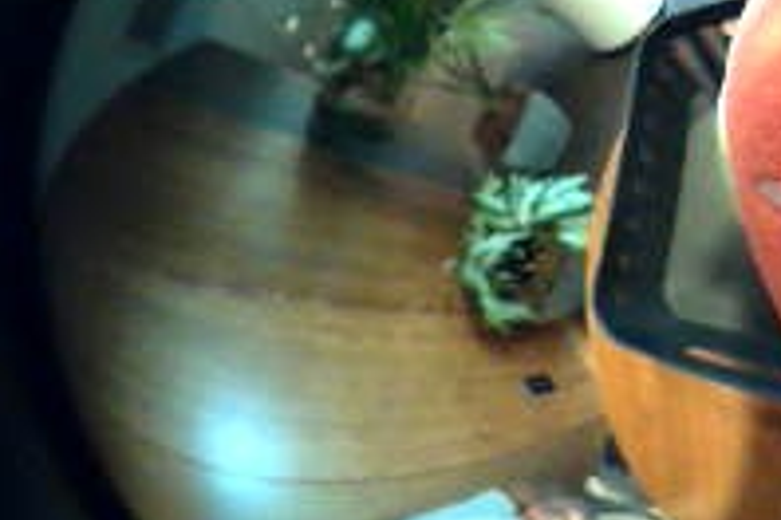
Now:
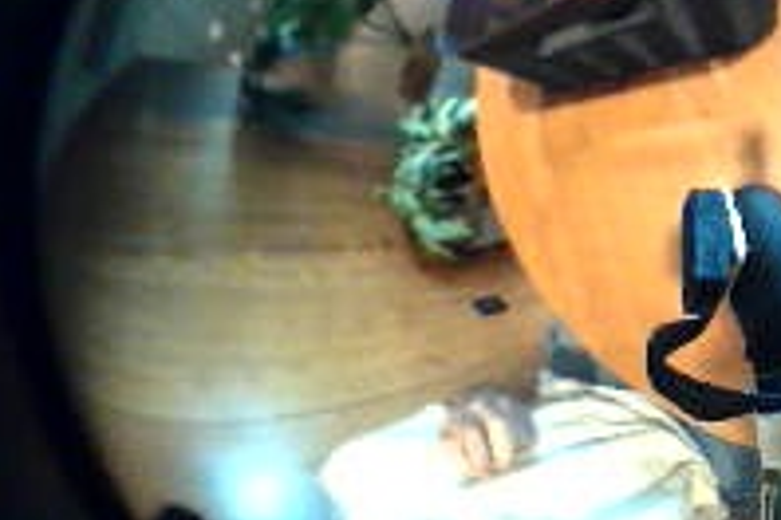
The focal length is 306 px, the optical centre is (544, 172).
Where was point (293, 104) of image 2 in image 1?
[365, 131]
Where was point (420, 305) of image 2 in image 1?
[475, 378]
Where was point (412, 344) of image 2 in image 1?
[462, 419]
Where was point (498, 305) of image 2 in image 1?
[548, 384]
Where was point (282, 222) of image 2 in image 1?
[348, 269]
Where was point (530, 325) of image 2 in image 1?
[576, 407]
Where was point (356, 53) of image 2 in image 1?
[436, 95]
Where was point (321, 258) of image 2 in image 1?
[385, 316]
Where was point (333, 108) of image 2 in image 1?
[405, 143]
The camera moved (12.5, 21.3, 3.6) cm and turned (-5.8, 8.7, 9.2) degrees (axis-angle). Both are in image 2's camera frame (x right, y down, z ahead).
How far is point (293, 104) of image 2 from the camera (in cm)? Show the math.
In image 1: (365, 131)
Lens distortion: too large to triangulate
Estimated depth: about 160.3 cm
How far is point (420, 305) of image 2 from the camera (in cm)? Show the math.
In image 1: (475, 378)
Lens distortion: too large to triangulate
Estimated depth: about 82.6 cm
